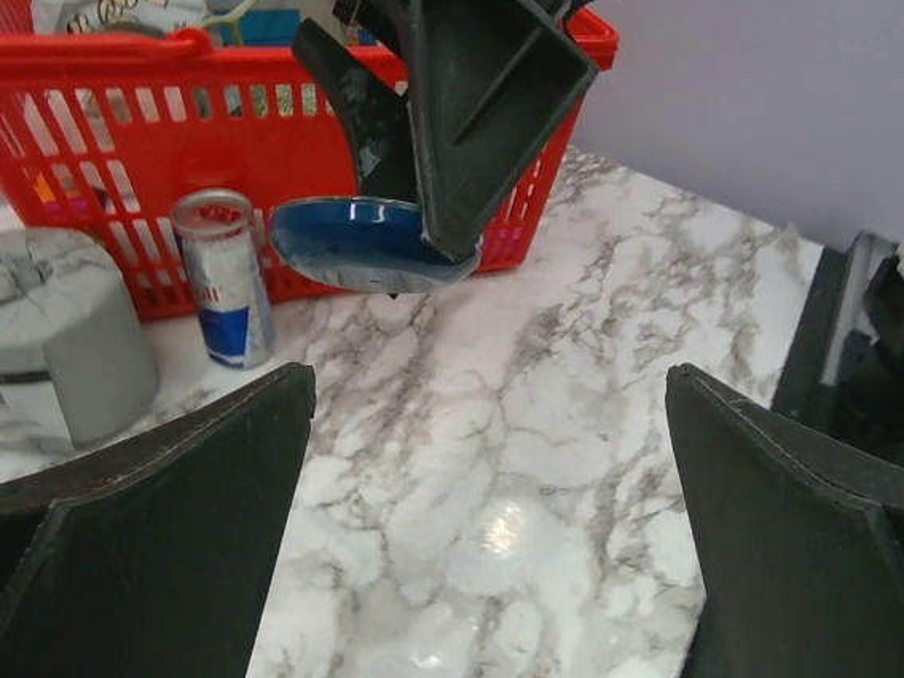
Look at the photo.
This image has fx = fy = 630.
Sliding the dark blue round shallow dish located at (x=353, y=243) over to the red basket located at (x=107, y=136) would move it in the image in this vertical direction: up.
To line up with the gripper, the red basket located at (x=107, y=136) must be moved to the right in this image.
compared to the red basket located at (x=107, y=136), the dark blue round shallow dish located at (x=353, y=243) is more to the right in this shot.
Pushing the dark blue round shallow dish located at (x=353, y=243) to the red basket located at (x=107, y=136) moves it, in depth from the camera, farther
